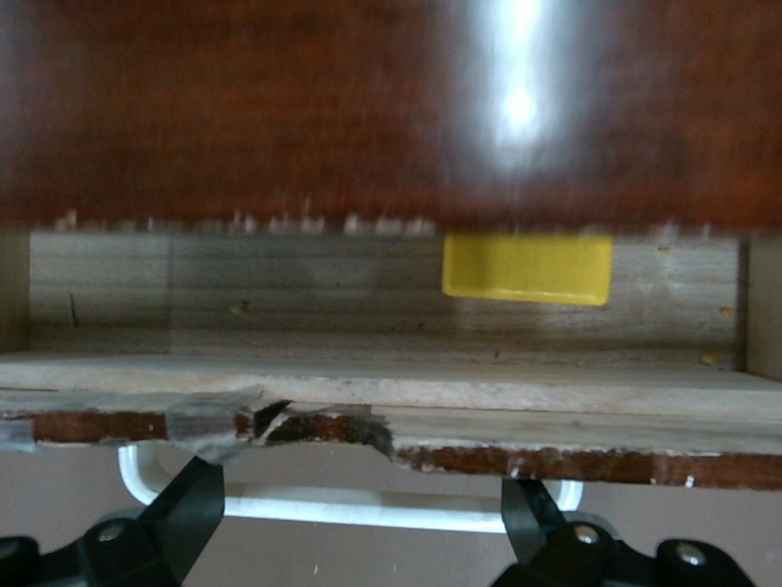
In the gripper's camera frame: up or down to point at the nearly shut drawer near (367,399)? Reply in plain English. To face the nearly shut drawer near (367,399) head-on, the arm should shift in its camera frame up.
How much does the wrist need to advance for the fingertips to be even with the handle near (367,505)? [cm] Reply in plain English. Ignoring sideways offset, the handle near (367,505) is ahead of the fingertips along the approach axis by 1.9 cm.
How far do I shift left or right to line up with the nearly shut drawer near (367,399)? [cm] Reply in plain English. Seen from the wrist camera, the nearly shut drawer near (367,399) is offset from the fingertips by 0.3 cm right.
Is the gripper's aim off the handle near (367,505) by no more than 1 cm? no
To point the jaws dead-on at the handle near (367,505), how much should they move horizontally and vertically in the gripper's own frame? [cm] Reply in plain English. To center the handle near (367,505) on the tool axis, the gripper moves 0.1 cm left and 2.0 cm down.
